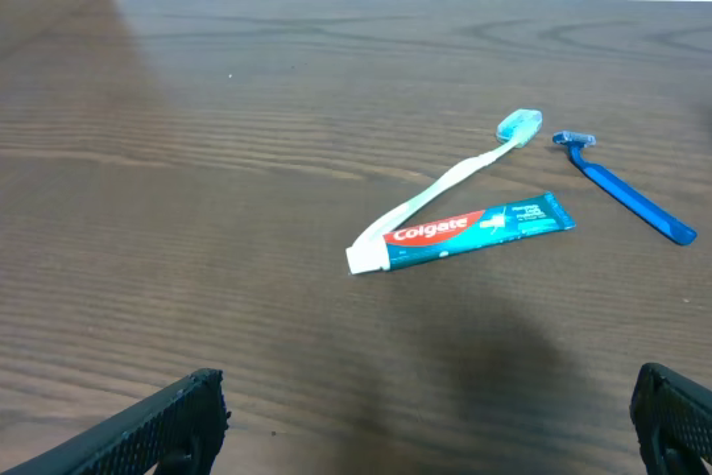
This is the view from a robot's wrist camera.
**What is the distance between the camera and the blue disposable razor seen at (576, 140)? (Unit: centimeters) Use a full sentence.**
The distance between the lens and the blue disposable razor seen at (576, 140) is 32.4 cm.

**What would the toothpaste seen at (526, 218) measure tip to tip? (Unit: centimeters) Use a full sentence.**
The object referred to as the toothpaste seen at (526, 218) is roughly 14.2 cm long.

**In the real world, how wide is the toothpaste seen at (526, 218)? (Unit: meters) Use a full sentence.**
The toothpaste seen at (526, 218) has a width of 0.022 m.

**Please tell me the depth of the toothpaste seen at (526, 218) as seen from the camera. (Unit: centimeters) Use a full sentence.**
The toothpaste seen at (526, 218) appears at a camera distance of 27.5 cm.

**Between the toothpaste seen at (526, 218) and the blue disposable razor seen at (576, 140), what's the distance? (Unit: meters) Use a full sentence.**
Taking depth into account, the toothpaste seen at (526, 218) and the blue disposable razor seen at (576, 140) are 0.093 m apart.

